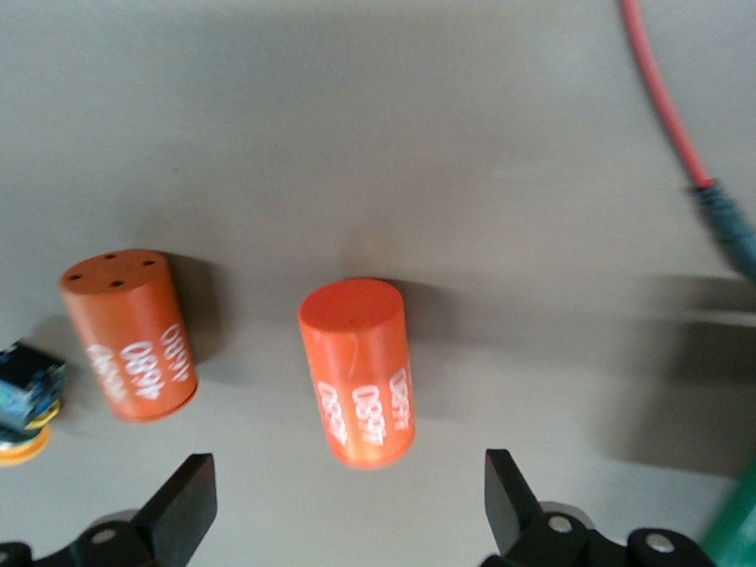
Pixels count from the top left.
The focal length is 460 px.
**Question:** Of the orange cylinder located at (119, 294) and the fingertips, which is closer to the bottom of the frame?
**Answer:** the fingertips

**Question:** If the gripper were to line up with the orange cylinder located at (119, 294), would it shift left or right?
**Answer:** left

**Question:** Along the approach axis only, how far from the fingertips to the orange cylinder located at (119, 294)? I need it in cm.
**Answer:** 4

